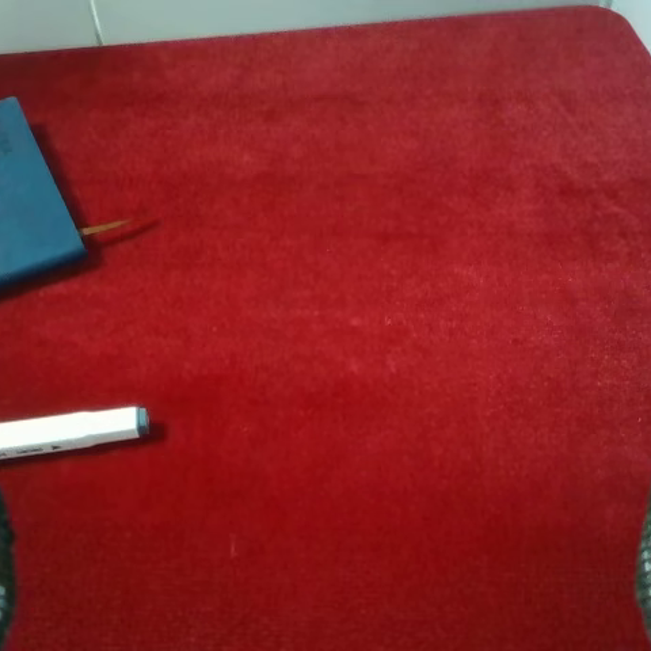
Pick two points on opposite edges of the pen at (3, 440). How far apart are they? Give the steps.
Actual size ≈ 1.7 cm
Edges: (1, 423), (6, 458)
Apparent size = √((6 − 1)² + (458 − 423)²) = 35 px
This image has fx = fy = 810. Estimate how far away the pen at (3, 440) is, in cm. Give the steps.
Depth = focal length × actual size ÷ apparent size = 810 × 1.7 ÷ 35 = 39.3 cm
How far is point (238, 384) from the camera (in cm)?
44.0
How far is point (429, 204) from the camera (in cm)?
53.0
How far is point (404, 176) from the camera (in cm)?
54.7
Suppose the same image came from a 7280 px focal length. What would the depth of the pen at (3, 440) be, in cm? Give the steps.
Depth = focal length × actual size ÷ apparent size = 7280 × 1.7 ÷ 35 = 353.6 cm
